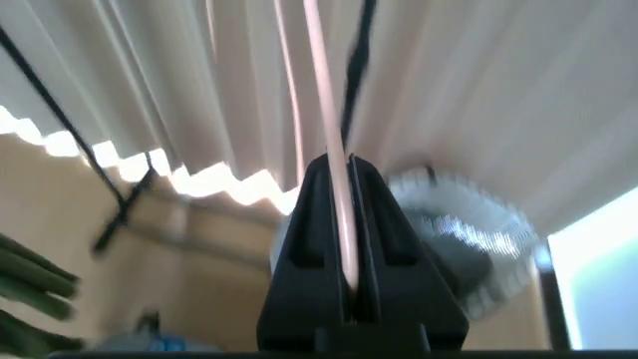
- Which of pixel (46, 99) or pixel (125, 179) is the shorter distance from the camera?
- Pixel (46, 99).
- farther from camera: pixel (238, 324) than pixel (543, 48)?
- Yes.
- How far is pixel (413, 88) from me, looking through this camera in centimetres? Roughly is fine.
- Around 78 cm.
- How far does pixel (521, 309) lie from the point of view of this shot in centimetres? Roughly is fine.
- Around 103 cm.
- From where this photo was taken, how far away is pixel (155, 153) in centimetres? Roughly is fine.
- Around 112 cm.
